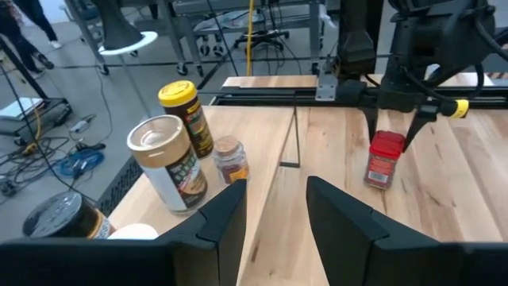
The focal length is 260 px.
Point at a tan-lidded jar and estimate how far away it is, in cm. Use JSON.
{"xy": [161, 148], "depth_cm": 24.3}
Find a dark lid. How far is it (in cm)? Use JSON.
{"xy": [50, 219], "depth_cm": 19.1}
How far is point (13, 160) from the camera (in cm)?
200.3
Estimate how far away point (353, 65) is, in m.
0.579
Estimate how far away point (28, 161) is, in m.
1.965
